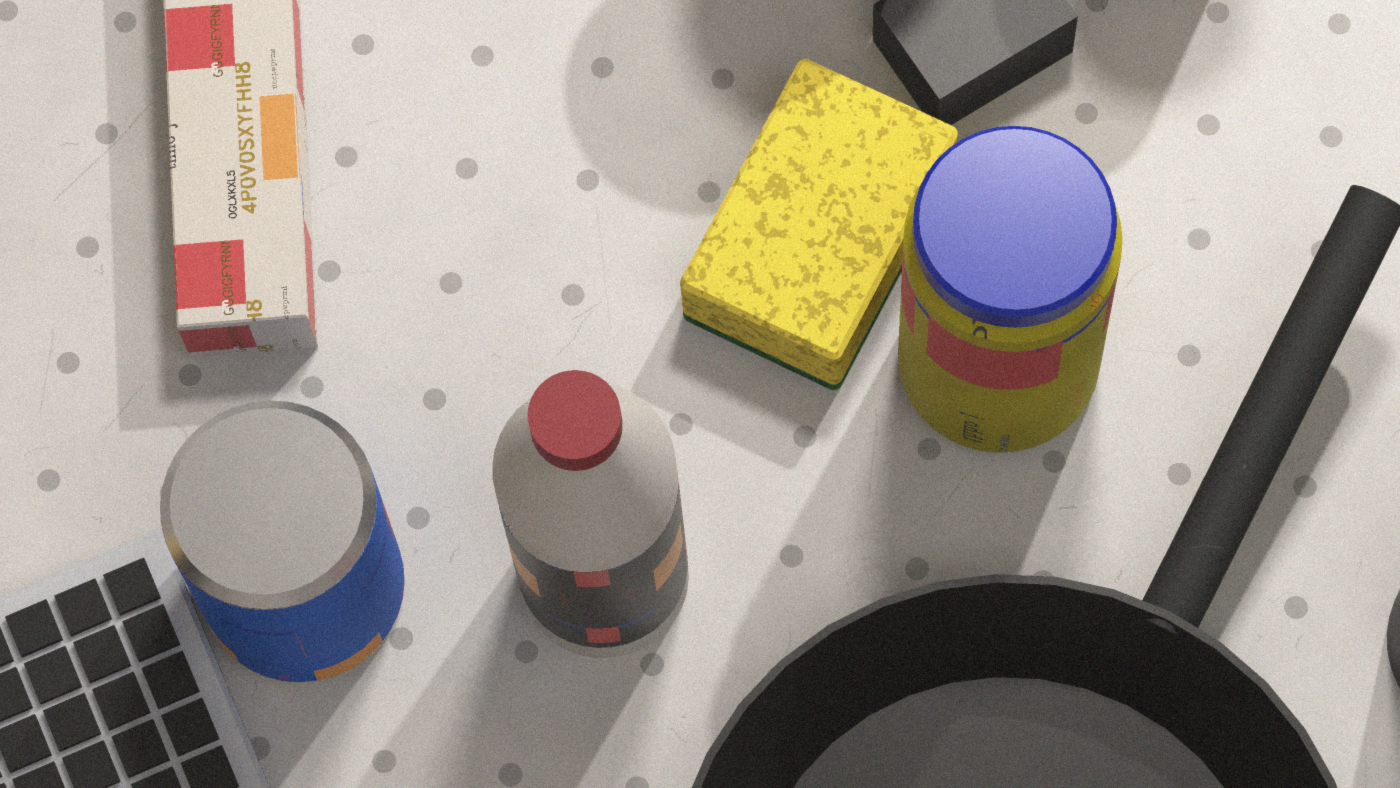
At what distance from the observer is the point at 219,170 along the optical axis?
5.171ft

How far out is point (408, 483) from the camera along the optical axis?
1.575 m

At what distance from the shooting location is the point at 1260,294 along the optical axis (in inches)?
62.52

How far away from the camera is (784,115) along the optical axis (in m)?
1.574

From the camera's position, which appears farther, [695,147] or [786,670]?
[695,147]

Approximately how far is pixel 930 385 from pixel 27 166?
1.171 ft

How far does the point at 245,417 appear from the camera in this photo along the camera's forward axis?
4.819ft

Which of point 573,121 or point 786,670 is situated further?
point 573,121

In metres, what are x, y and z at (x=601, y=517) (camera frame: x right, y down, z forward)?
(-0.032, 0.041, 1.411)

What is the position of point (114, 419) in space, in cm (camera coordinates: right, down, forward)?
(-21.6, 0.9, 158.6)

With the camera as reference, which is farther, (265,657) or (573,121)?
(573,121)

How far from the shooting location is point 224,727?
1534 mm

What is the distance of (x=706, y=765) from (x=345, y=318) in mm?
230

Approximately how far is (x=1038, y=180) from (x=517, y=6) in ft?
0.899

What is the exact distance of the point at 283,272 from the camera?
156.3cm

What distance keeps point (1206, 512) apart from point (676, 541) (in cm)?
18.8

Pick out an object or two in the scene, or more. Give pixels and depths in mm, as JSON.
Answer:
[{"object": "can", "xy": [283, 540], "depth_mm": 1455}, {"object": "block", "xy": [970, 48], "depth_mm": 1584}]

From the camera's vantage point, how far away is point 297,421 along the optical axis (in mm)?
1468
